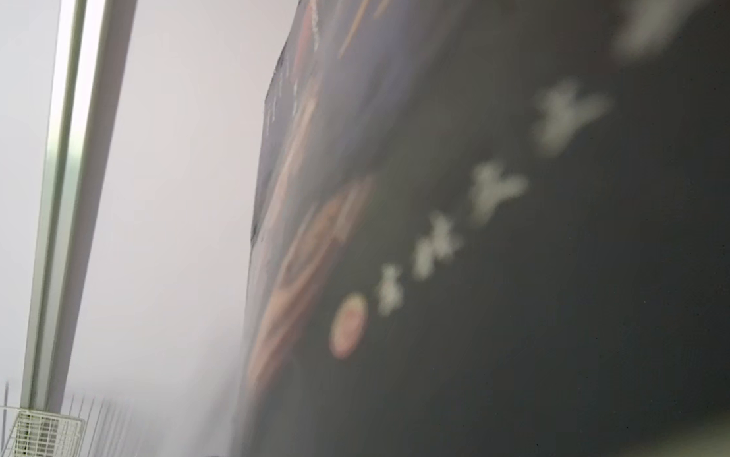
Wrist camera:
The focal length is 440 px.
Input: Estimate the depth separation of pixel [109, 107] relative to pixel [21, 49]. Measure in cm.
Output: ~4.8 centimetres
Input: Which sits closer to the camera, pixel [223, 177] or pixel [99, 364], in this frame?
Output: pixel [223, 177]
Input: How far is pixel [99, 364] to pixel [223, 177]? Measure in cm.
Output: ~30.6 centimetres
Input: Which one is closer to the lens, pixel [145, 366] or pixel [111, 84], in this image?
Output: pixel [111, 84]
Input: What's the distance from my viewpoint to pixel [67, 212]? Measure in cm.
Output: ~34.6 centimetres
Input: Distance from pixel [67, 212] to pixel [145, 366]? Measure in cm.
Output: ~25.2 centimetres
